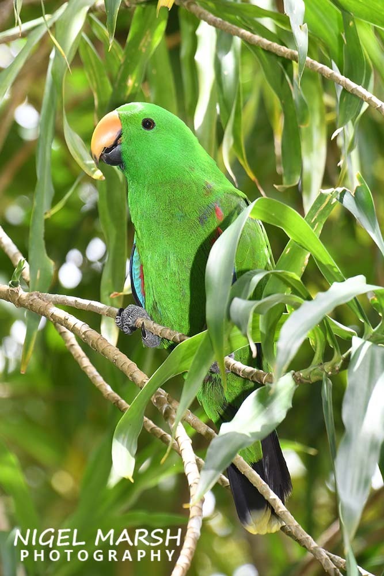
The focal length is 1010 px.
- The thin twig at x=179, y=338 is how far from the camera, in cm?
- Somewhere near 71.1cm.
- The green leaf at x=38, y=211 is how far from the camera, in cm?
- Somewhere near 82.6cm.
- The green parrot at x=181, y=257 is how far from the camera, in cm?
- Somewhere near 80.4cm.
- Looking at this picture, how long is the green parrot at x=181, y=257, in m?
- Maybe 0.362m.
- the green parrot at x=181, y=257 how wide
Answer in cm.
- Somewhere near 11.5cm.
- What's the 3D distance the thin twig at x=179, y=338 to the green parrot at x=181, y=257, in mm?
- Looks like 110mm.
